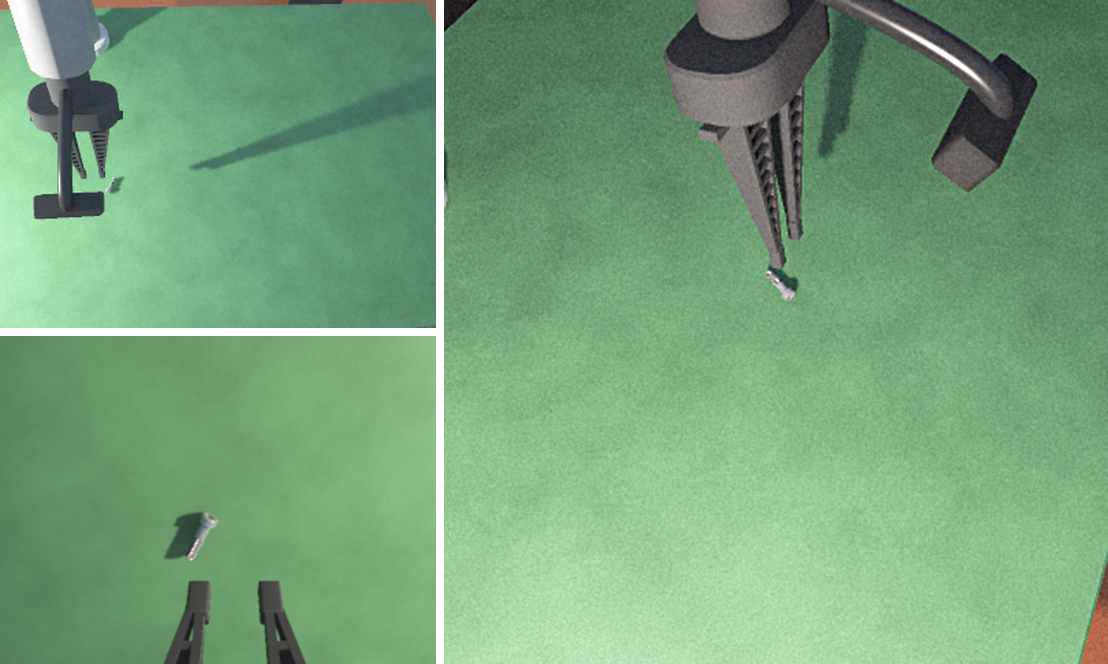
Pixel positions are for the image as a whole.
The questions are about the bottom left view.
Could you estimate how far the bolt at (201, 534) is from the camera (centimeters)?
21.4 centimeters

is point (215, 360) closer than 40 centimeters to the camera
Yes

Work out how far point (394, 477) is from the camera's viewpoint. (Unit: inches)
8.4 inches

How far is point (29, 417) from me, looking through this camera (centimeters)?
19.3 centimeters

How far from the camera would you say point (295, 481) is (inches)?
8.3 inches

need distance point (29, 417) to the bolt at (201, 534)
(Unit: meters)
0.101 meters

